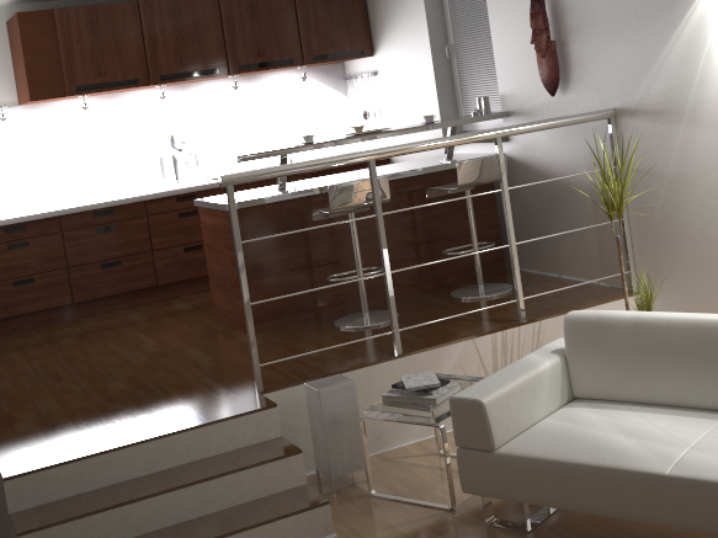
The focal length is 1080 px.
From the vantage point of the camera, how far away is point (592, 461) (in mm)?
3998

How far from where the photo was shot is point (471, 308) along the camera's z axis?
20.9 feet

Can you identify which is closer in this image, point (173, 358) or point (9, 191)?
point (173, 358)

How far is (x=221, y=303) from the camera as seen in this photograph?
6.94 m

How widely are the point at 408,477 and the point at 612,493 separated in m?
1.42

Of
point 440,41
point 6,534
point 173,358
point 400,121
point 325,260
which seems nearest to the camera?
point 6,534

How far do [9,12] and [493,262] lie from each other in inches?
161

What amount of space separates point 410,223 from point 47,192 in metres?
3.02

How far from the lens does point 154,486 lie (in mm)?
4651

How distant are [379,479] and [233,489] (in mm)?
794

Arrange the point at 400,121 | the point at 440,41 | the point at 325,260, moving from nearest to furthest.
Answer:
the point at 325,260
the point at 440,41
the point at 400,121

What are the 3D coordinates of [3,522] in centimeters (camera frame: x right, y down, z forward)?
(-153, 108, 483)

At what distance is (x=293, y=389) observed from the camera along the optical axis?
210 inches

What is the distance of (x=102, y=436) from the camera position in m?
4.93

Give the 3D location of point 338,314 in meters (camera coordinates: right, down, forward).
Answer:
(-0.13, 0.27, 6.72)

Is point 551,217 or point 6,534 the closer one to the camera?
point 6,534

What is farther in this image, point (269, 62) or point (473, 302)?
point (269, 62)

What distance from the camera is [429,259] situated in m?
7.03

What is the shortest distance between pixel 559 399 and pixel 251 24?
15.0ft

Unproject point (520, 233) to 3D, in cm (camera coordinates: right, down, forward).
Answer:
(107, -24, 717)

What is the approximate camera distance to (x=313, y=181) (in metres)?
7.08

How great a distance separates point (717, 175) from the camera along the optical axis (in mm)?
5381

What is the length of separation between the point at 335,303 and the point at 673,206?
2.17 meters
